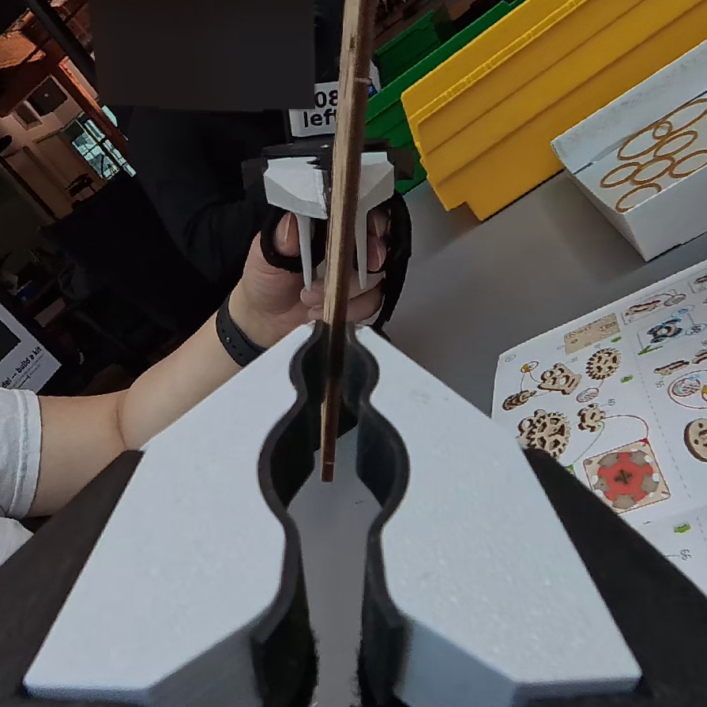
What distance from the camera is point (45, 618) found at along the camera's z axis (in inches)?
2.71

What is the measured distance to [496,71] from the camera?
1.619 feet

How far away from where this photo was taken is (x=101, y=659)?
0.065 meters

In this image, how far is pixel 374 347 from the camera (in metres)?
0.121

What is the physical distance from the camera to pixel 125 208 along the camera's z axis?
153.3 centimetres

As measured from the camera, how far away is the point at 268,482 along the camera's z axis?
0.089m
